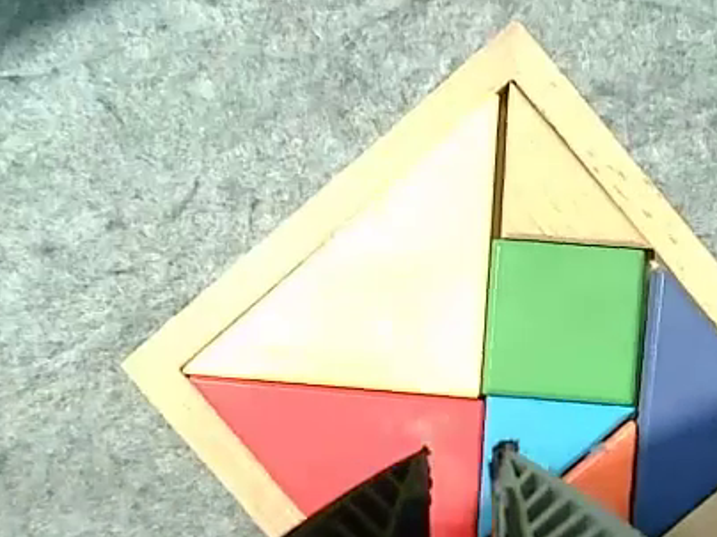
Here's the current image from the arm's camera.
> For a 9 cm opening, is the green square narrow enough?
Yes.
